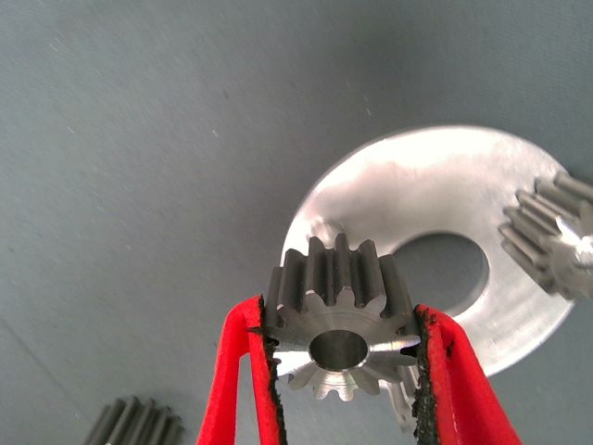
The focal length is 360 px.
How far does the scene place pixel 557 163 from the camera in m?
0.143

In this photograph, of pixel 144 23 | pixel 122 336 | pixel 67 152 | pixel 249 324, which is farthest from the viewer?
pixel 122 336

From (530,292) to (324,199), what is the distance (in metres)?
0.110

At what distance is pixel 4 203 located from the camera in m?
0.164

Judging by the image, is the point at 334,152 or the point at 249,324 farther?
the point at 334,152

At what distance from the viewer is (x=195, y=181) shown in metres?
0.157

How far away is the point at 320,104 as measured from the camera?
0.144 metres

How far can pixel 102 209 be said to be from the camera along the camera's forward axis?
16.3 cm

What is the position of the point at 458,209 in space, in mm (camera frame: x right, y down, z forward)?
(66, -8, 152)

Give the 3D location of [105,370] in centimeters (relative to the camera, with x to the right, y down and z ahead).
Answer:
(-11.4, 8.2, 20.6)

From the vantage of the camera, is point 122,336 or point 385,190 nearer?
point 385,190

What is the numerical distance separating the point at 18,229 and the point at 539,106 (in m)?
0.235

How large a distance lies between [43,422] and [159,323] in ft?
0.394

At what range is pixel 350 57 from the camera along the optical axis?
0.448 ft

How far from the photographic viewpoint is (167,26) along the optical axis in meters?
0.133

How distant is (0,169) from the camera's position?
0.157m

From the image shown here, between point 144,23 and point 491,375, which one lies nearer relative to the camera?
point 144,23

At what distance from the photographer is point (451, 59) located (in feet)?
0.448

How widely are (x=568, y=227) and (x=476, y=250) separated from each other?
0.047 meters

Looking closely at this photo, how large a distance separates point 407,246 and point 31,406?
244 mm

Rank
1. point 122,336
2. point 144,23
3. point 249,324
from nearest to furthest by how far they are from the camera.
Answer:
point 249,324, point 144,23, point 122,336

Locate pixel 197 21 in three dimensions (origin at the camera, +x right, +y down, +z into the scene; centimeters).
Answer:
(-3.9, -7.6, 13.2)

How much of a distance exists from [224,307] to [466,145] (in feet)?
0.442
